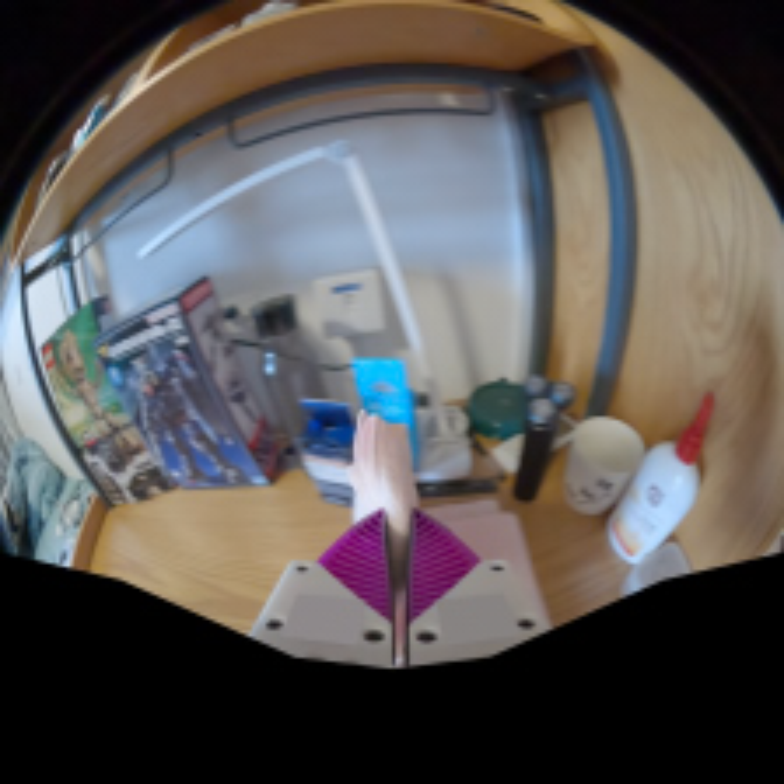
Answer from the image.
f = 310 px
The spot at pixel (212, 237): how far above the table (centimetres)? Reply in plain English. It's 36.3 cm up.
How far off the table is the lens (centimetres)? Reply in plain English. It's 32.8 cm up.
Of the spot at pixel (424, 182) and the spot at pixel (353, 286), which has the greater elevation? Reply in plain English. It's the spot at pixel (424, 182).
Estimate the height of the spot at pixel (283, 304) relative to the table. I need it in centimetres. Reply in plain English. Its height is 25.3 cm.
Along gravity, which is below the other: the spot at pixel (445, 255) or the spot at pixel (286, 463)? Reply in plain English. It's the spot at pixel (286, 463).
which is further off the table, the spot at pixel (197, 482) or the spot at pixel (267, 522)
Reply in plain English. It's the spot at pixel (197, 482).
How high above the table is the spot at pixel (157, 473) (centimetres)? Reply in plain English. Its height is 4.7 cm.
